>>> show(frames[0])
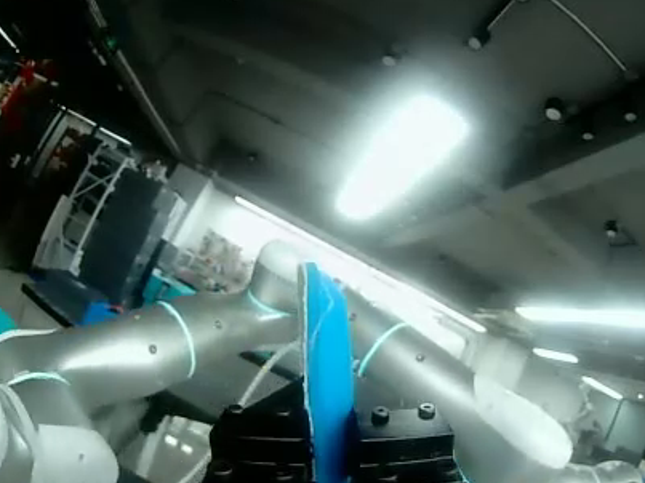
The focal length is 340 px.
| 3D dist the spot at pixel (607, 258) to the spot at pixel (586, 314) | 0.77 metres |
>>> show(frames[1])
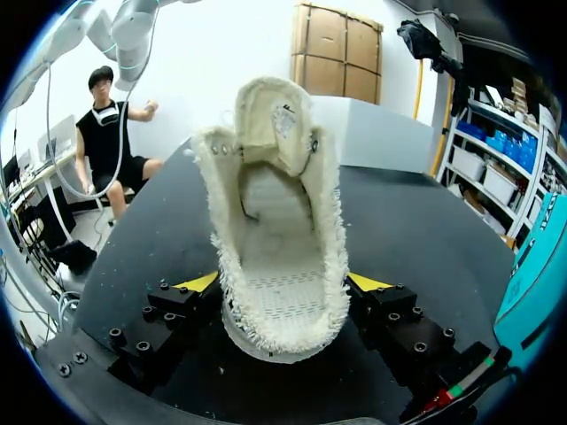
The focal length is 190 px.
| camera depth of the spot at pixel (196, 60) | 1.01 metres |
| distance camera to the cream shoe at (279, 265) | 0.13 metres |
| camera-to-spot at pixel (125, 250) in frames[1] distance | 0.14 metres |
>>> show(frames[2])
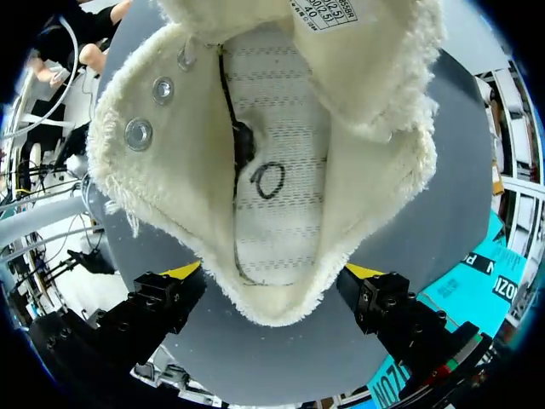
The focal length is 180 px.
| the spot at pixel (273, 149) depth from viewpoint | 0.12 metres |
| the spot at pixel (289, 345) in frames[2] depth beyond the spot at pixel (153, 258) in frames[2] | 0.03 metres |
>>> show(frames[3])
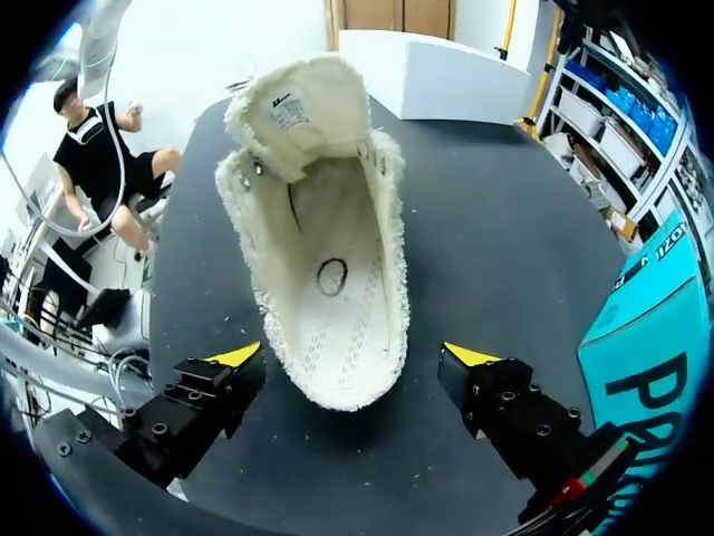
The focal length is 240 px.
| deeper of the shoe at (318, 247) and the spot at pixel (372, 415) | The shoe at (318, 247) |
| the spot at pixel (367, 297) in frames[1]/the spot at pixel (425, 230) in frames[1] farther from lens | The spot at pixel (425, 230) in frames[1] |
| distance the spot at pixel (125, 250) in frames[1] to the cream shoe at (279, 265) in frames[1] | 0.16 metres |
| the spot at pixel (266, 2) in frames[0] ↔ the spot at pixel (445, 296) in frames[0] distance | 5.39 metres |
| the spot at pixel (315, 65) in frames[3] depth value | 0.10 metres |
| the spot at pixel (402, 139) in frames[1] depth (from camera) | 0.36 metres |
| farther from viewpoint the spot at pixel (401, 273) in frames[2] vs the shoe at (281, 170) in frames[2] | The spot at pixel (401, 273) in frames[2] |
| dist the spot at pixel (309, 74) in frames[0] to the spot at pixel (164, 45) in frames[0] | 1.92 metres |
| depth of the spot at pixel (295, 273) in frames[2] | 0.13 metres |
